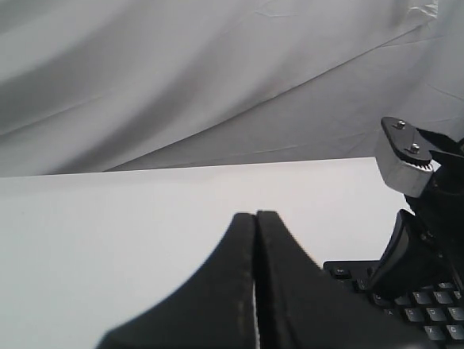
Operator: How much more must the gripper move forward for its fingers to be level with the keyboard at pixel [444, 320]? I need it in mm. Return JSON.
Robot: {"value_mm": 98}
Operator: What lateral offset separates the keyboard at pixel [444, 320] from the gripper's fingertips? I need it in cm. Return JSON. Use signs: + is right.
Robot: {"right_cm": 12.1}
